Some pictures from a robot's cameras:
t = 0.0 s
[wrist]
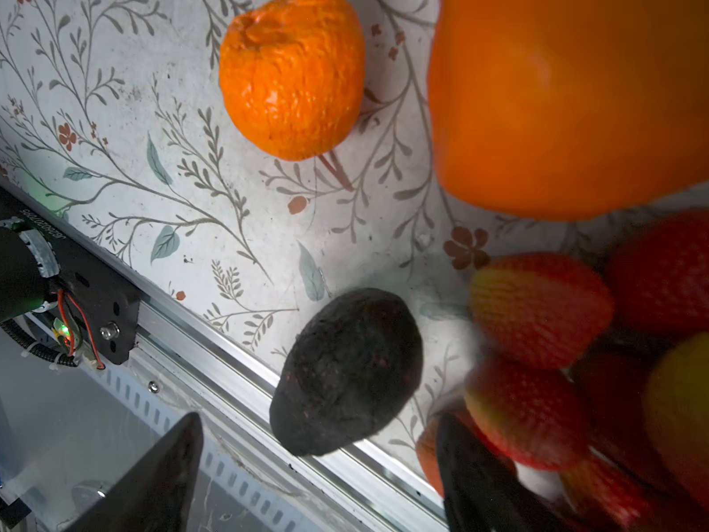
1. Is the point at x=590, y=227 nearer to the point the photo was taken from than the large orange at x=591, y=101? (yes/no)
No.
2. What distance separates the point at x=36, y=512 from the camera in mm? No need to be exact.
399 mm.
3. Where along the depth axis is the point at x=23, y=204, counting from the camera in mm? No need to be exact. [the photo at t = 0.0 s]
203 mm.
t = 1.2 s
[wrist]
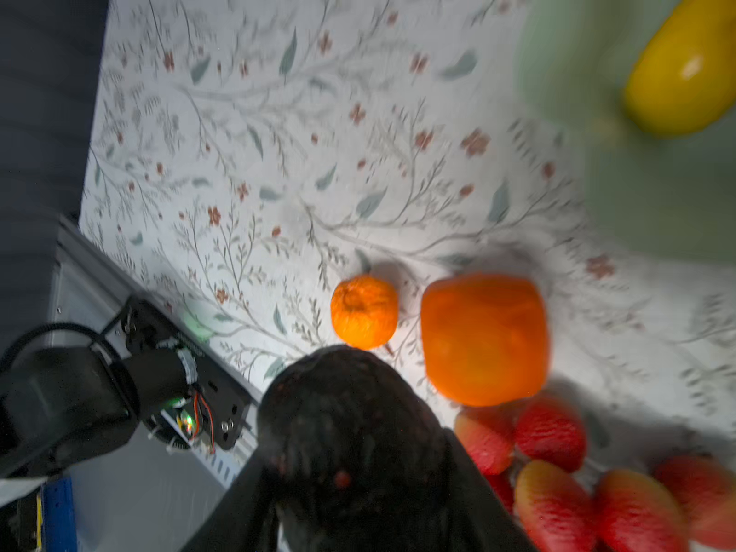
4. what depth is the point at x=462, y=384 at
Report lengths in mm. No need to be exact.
165 mm.
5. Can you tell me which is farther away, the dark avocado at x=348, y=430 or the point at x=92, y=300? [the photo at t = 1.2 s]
The point at x=92, y=300.
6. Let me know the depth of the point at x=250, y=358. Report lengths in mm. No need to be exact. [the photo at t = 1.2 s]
316 mm.
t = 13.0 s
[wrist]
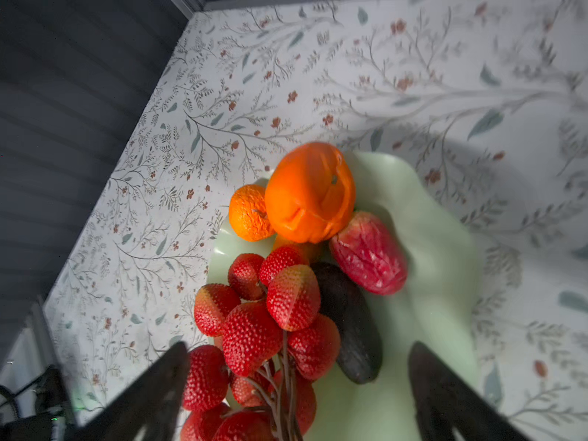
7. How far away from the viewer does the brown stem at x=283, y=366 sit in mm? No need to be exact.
155 mm.
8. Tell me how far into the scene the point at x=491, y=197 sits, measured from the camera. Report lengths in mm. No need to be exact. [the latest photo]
200 mm.
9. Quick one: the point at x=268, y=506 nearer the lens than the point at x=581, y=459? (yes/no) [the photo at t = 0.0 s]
No.
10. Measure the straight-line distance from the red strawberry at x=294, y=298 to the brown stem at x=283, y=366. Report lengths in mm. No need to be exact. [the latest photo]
40 mm.
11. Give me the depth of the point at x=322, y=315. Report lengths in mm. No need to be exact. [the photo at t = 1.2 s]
274 mm.
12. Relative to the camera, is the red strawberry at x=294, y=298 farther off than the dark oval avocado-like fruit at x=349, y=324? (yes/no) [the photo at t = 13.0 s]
No.
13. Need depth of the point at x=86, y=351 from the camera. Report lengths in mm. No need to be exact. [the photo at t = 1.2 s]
268 mm.
